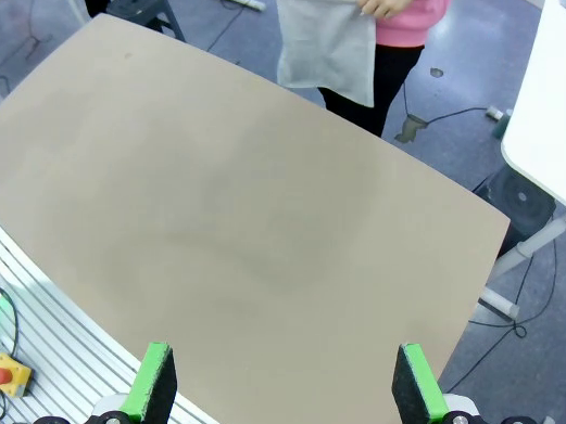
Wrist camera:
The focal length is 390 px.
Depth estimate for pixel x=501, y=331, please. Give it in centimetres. 143.7 cm, roughly.
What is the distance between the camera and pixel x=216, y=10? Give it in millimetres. It's about 2290 mm away.
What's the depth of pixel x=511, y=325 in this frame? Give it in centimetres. Pixel x=511, y=325 sits about 144.4 cm away.
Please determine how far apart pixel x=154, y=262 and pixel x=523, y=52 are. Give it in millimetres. Looks like 2654 mm.
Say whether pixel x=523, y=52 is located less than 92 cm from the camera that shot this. Nope
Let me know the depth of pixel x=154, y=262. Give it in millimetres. Looks like 658 mm.
